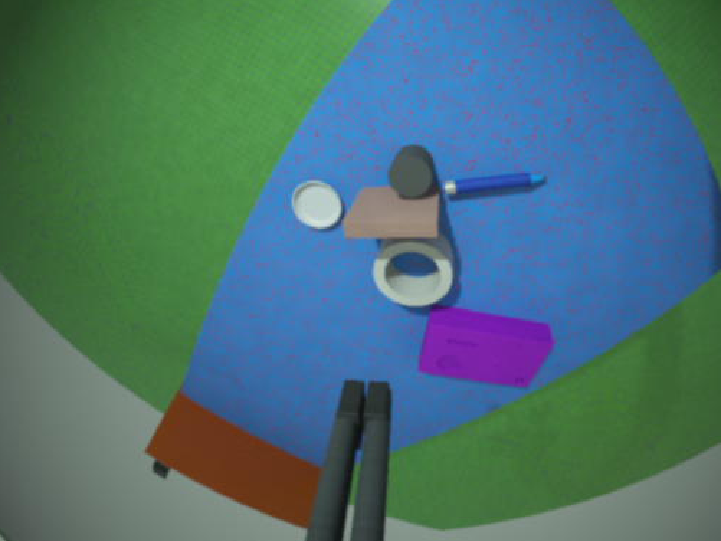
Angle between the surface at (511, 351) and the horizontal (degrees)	1
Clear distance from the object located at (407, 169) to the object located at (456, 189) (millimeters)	20
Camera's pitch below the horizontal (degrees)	52
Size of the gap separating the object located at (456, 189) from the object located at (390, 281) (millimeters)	56
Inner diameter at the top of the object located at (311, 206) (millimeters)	67
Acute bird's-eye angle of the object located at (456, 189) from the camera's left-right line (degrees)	18
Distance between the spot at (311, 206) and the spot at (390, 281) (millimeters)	152
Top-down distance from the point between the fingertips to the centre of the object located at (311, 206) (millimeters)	170
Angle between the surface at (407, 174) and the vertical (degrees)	90
